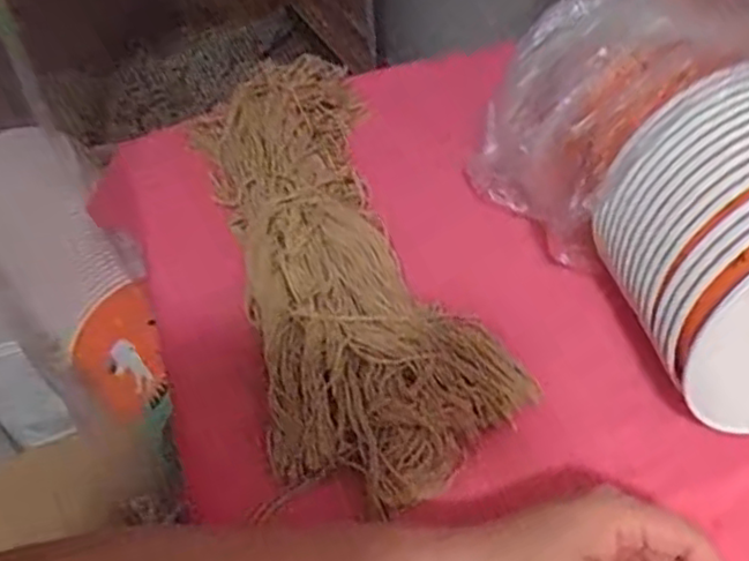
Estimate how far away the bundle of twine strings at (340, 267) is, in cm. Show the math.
Endpoints: (203, 115), (434, 495)
Actual size ≈ 30.5 cm
Size in pixels = sqrt((434 - 203)^2 + (495 - 115)^2) = 445 px
Focal length ≈ 770 px
Depth = focal length * actual size / size in pixels = 770 * 30.5 / 445 = 52.8 cm
